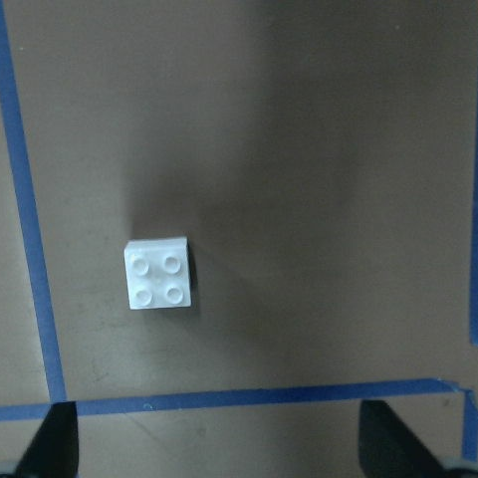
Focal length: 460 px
how far sideways is the block from the tool tip 25 mm to the left
How far from the camera would you say the block is? 234 mm
